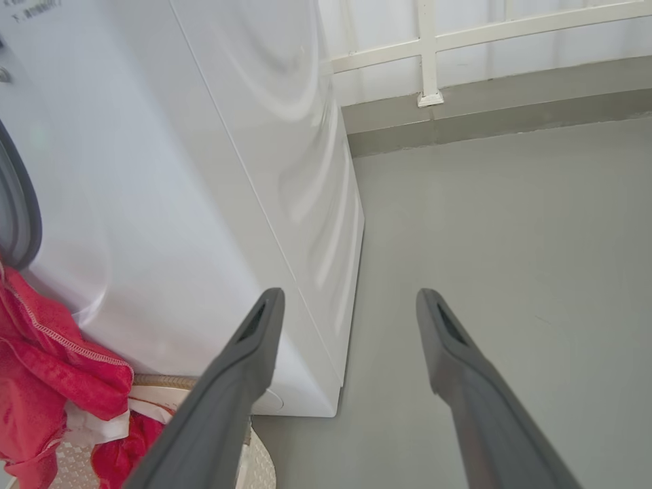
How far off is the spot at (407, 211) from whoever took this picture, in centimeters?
77.3 centimeters.
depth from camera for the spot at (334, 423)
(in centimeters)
43.2 centimeters.
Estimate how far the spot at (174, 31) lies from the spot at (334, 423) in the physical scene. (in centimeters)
43.9 centimeters.
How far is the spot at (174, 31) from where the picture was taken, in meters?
0.190 meters.
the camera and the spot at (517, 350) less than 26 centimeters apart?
No.
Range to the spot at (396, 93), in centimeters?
112.2 centimeters.
